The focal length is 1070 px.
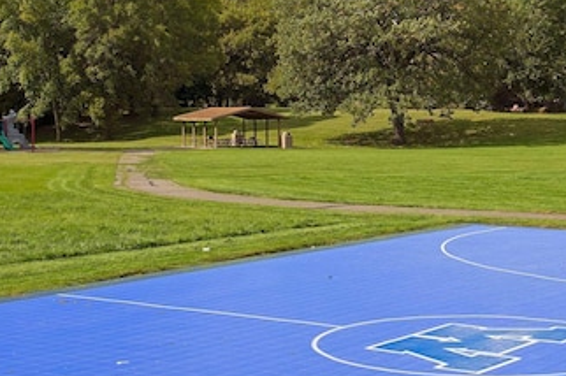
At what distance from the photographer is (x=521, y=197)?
74.2ft

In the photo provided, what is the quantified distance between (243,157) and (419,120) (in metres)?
27.7

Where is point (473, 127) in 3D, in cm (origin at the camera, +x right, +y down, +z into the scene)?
(1119, -355, 6234)

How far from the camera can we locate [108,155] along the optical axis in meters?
45.4

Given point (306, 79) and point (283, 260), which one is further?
point (306, 79)

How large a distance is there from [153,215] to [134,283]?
7.28 meters

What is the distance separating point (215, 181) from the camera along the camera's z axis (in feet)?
90.5

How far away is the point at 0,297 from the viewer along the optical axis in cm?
1148

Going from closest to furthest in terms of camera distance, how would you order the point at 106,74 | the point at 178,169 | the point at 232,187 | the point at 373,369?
1. the point at 373,369
2. the point at 232,187
3. the point at 178,169
4. the point at 106,74

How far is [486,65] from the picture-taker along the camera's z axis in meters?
57.5

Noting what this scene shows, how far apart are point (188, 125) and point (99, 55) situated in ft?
25.0

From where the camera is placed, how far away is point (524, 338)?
9084 mm

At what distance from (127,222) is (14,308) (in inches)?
303

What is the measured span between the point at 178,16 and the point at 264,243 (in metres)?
56.6

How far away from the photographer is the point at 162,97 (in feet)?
246

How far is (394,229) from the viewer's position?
56.8ft

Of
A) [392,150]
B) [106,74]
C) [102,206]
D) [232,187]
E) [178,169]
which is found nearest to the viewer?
[102,206]

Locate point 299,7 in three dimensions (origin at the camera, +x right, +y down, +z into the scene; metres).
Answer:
(0.94, -10.20, 60.27)

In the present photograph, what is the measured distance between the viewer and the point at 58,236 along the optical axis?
16813 mm

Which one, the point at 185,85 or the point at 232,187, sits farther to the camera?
the point at 185,85

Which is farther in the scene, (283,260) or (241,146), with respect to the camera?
(241,146)

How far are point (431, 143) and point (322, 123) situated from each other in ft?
45.3

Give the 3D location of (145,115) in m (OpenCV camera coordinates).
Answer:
(-9.97, -5.29, 77.89)
